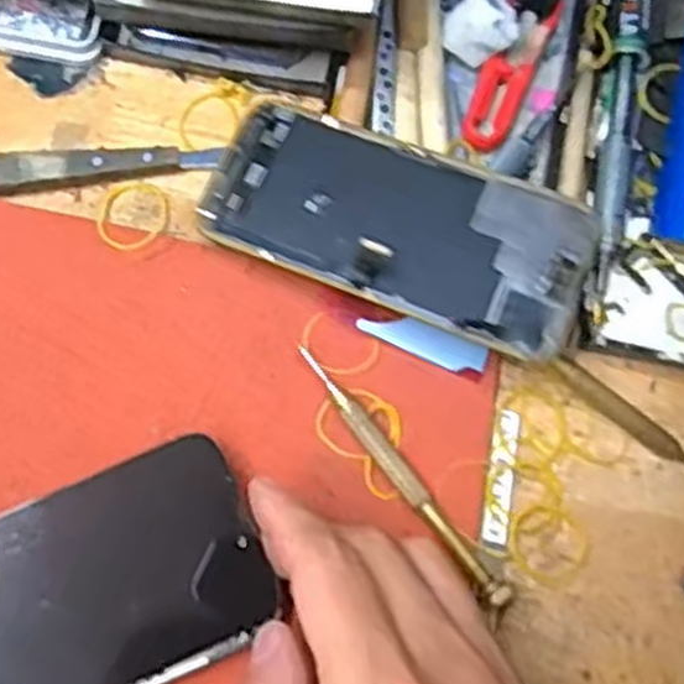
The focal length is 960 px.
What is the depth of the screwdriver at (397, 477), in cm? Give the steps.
Edges: (301, 345), (505, 610)
Actual span across the line of sight: about 12.2 cm
Span in the image = sqrt((505 - 301)^2 + (610 - 345)^2) = 334 px
Distance from the camera = focal length * actual span / span in the image = 960 * 12.2 / 334 = 35.1 cm
